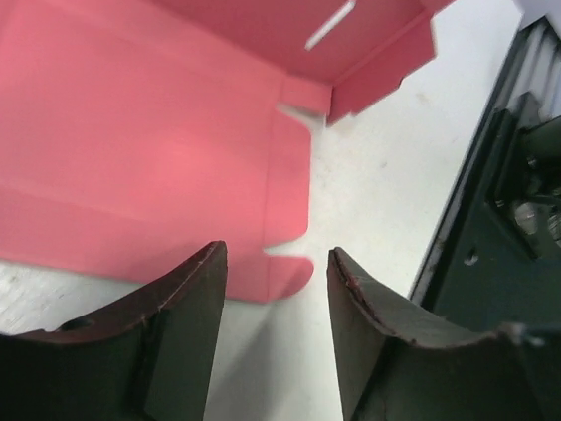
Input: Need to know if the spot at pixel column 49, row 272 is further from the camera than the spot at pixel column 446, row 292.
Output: No.
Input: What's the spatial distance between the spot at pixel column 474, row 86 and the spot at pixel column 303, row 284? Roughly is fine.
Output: Around 28 cm.
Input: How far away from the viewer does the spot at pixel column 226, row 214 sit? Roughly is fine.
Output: Around 17 cm.
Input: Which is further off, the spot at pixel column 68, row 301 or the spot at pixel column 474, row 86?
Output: The spot at pixel column 474, row 86.
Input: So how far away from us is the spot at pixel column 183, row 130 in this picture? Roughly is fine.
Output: Around 18 cm.
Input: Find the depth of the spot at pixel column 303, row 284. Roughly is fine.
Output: Around 19 cm.
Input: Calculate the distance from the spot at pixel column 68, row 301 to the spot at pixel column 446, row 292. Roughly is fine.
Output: Around 21 cm.
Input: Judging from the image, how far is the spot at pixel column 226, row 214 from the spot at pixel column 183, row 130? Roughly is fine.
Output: Around 4 cm.
